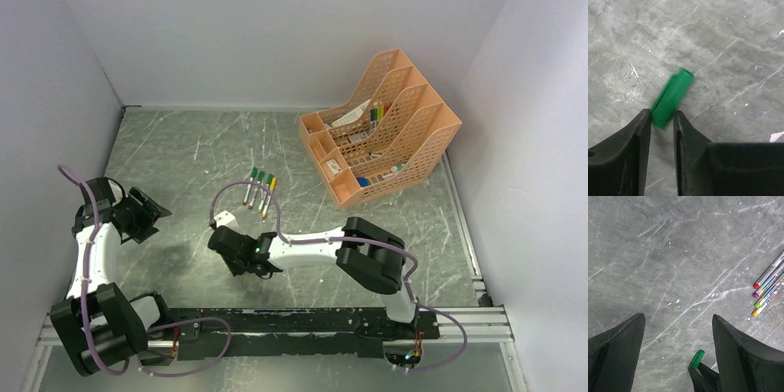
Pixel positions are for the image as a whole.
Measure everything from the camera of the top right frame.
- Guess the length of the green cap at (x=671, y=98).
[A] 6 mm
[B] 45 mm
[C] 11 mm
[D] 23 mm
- [B]
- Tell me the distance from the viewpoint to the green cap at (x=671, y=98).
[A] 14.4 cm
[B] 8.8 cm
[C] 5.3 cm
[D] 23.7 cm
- [A]
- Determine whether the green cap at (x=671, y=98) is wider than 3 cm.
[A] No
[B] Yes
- [A]
